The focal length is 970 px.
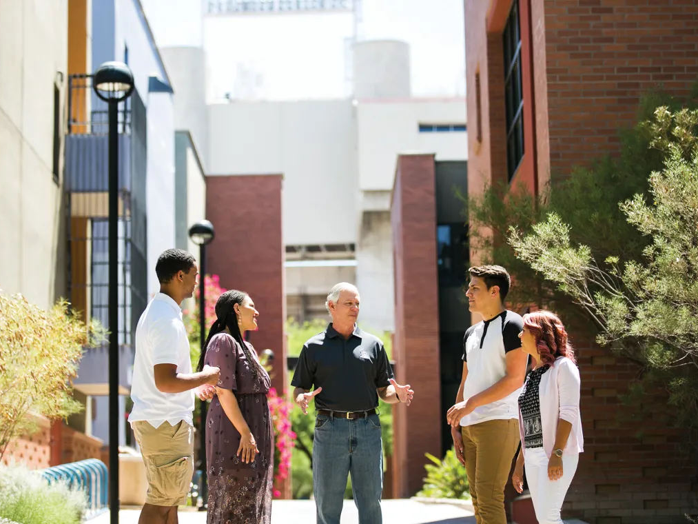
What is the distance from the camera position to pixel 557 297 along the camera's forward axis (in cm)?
977

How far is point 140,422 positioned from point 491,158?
1035 centimetres

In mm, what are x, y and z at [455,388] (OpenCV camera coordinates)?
(2962, 3530, 27190)

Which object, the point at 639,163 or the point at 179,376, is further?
the point at 639,163

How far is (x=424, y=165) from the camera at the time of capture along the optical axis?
90.6ft

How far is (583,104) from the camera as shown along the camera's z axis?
35.4 feet

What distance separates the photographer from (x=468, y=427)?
6.65 meters

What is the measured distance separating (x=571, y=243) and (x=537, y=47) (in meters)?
3.21

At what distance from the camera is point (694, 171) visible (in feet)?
27.2

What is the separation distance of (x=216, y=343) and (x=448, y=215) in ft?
72.9

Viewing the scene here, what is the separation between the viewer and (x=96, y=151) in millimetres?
17965

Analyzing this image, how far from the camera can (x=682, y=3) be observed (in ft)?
36.2

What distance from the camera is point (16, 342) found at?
29.2 feet

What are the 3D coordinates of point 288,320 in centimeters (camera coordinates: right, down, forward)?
(-337, 328, 5409)

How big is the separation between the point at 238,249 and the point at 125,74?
964 inches

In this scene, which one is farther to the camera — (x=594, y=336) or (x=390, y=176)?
(x=390, y=176)

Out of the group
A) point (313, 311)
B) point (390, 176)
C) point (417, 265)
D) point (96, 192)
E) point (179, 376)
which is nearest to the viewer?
point (179, 376)

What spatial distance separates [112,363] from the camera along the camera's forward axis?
9600 millimetres

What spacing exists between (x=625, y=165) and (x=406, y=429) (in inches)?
709

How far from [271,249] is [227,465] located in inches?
1115

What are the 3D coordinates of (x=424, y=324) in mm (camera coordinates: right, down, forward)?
(2091, 1737, 27118)

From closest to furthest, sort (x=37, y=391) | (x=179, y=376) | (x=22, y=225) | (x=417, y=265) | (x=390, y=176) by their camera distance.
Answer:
(x=179, y=376)
(x=37, y=391)
(x=22, y=225)
(x=417, y=265)
(x=390, y=176)

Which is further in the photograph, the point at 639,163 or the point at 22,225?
the point at 22,225
